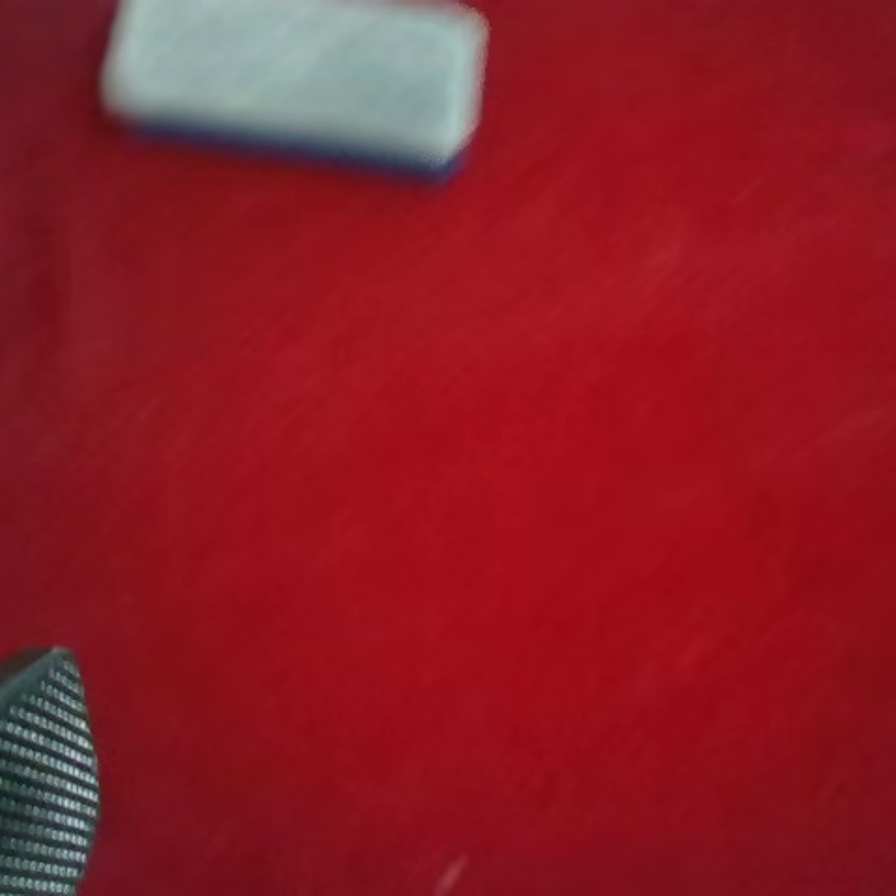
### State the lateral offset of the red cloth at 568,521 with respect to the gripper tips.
It comes to 1.8 centimetres to the right.

